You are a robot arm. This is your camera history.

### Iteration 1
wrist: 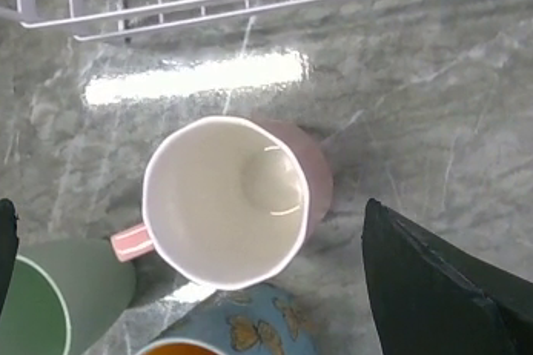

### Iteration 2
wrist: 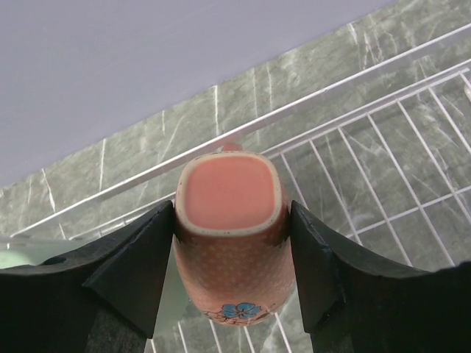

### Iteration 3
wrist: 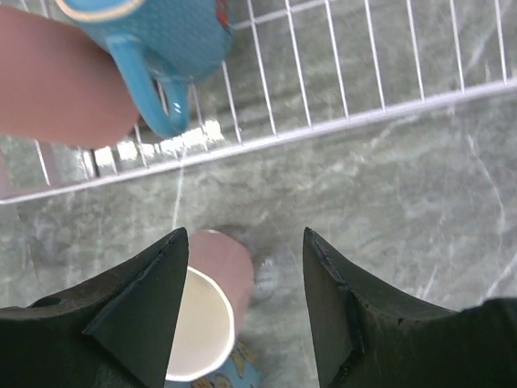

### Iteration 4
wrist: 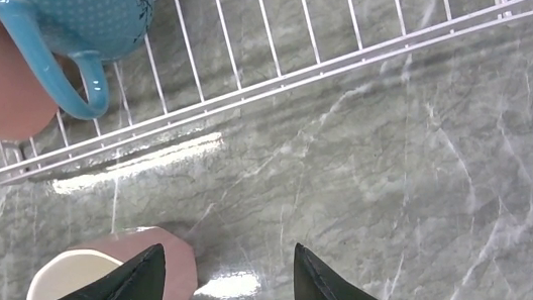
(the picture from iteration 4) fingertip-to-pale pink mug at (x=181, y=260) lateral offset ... Left 0.038 m
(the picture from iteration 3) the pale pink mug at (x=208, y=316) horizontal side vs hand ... Left
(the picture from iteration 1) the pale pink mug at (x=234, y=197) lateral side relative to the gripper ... Right
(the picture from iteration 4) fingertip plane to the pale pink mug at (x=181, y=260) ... 0.073 m
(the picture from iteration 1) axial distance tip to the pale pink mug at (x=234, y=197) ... 0.143 m
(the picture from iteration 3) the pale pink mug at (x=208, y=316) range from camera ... 0.277 m
